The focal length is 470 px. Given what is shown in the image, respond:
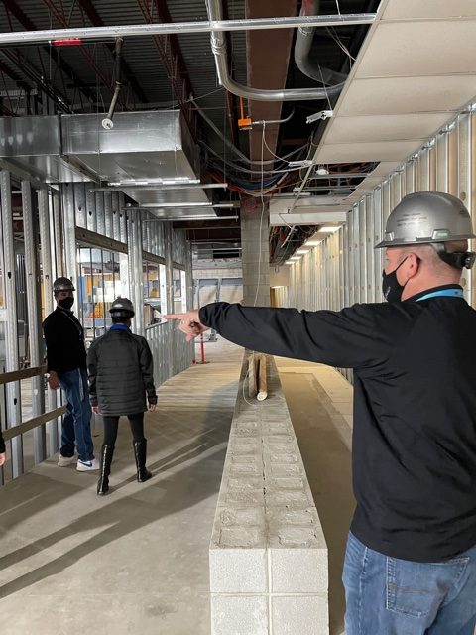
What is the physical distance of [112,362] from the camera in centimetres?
383

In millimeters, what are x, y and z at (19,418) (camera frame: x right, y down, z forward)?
(-1975, 909, 4273)

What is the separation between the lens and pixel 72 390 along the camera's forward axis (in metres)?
4.36

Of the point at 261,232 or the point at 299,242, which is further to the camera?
the point at 299,242

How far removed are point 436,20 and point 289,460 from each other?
2360mm

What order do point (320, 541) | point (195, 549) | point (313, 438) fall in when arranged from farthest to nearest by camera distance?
point (313, 438) → point (195, 549) → point (320, 541)

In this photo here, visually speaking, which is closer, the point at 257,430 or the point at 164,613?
the point at 164,613

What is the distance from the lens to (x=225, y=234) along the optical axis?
11.8 m

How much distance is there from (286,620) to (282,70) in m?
3.01

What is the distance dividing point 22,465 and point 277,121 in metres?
3.81

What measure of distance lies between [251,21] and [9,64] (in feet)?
11.5

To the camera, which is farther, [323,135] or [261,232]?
[261,232]

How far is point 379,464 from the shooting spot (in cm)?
119

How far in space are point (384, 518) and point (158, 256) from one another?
25.9ft

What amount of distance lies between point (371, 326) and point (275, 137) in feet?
12.4

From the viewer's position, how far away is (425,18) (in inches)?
84.7

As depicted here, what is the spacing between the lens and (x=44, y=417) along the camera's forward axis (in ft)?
14.9

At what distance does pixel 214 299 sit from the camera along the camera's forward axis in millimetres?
22531

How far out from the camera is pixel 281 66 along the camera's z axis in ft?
9.77

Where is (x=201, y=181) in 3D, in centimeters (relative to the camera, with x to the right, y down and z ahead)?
(-45, -169, 586)

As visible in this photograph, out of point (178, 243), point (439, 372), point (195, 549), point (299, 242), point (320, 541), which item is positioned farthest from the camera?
point (299, 242)

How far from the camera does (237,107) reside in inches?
204

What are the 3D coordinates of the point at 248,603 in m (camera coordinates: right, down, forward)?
(0.04, 1.10, 1.82)
